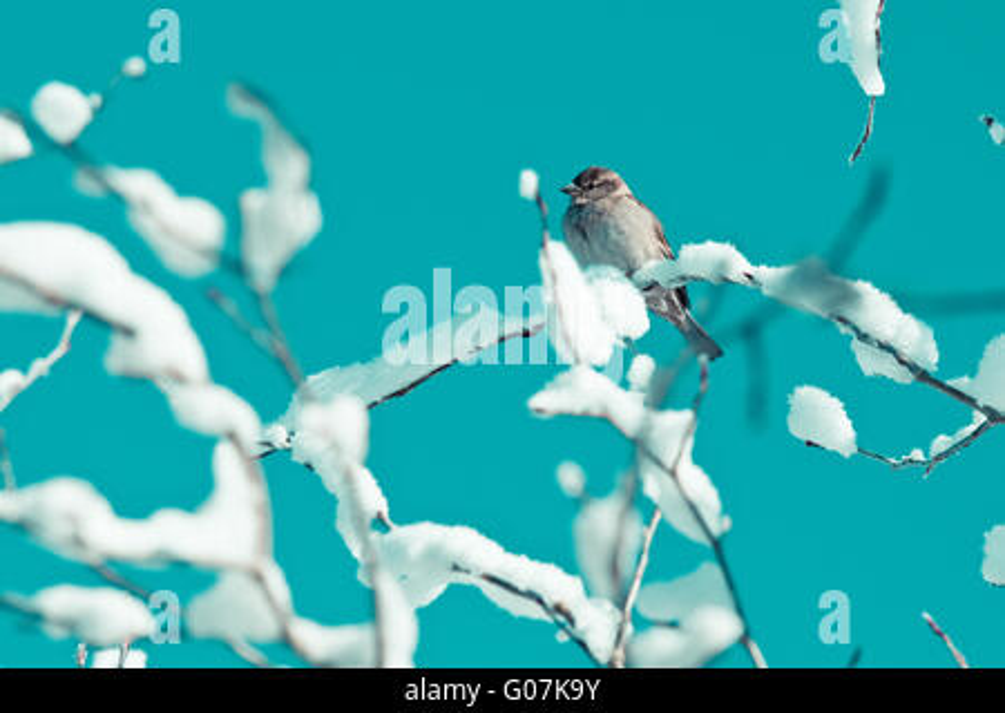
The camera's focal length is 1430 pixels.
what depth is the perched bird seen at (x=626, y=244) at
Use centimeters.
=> 83.2 cm
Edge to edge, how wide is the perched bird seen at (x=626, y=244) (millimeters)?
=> 52 mm
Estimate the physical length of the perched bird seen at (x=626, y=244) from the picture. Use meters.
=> 0.135 m
